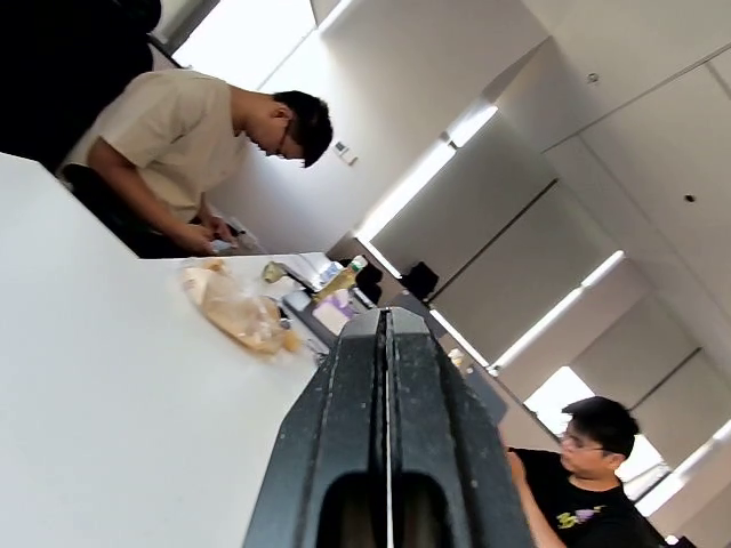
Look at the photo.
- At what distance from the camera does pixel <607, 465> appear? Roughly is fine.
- 106 cm
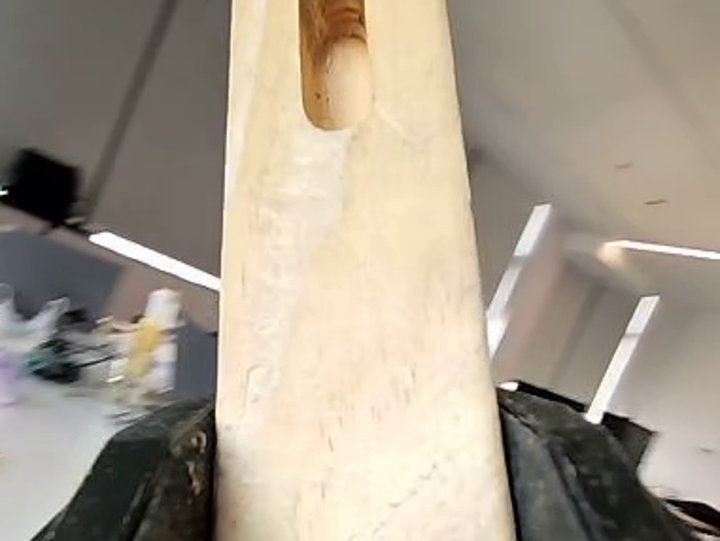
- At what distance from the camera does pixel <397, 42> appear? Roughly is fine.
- 10 cm
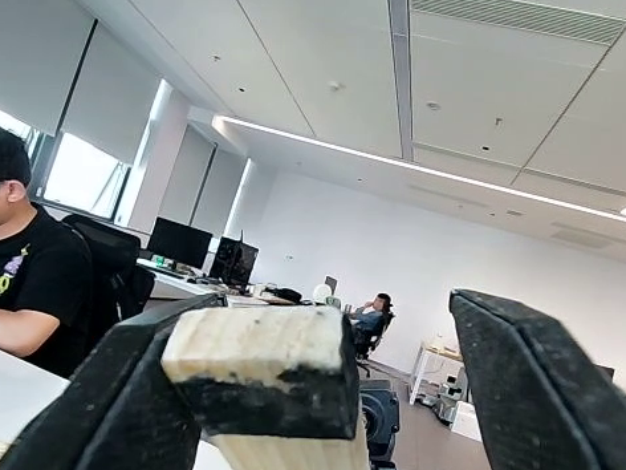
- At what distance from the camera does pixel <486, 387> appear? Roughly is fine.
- 8 cm
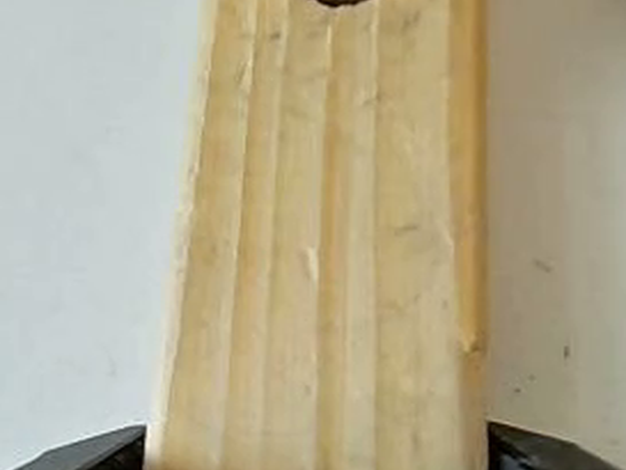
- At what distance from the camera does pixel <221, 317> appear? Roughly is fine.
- 9 cm
